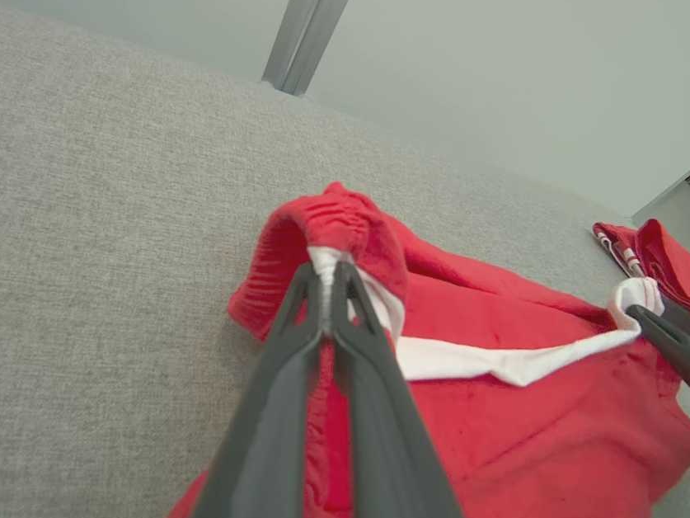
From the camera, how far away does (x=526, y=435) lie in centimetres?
18.4

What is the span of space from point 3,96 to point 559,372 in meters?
0.315

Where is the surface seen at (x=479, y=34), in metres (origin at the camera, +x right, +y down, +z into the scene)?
(0.209, -0.351, 0.628)

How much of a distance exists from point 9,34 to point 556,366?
363 mm

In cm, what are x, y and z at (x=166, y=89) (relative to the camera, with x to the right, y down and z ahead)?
(-11.7, -11.2, 25.1)

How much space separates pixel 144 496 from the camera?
11.5 cm

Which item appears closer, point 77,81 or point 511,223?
point 77,81

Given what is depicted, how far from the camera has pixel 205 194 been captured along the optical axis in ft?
0.660

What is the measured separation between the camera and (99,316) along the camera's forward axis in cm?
13.9

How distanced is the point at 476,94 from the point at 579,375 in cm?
61.2

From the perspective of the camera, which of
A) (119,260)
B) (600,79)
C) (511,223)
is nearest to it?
(119,260)

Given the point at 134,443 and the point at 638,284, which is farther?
the point at 638,284

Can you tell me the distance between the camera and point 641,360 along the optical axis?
10.21 inches

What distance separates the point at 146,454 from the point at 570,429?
188mm

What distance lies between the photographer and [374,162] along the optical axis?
0.314 m

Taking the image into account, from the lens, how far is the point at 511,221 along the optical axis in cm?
35.7

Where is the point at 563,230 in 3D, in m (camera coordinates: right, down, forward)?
(0.216, -0.029, 0.411)

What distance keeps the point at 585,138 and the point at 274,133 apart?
2.635ft

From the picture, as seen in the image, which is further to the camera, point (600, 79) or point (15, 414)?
point (600, 79)

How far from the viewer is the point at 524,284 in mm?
253

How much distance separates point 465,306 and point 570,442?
7.9cm

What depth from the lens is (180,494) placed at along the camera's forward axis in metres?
0.120

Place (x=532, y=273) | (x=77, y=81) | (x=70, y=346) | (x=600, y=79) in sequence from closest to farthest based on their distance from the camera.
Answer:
(x=70, y=346)
(x=77, y=81)
(x=532, y=273)
(x=600, y=79)
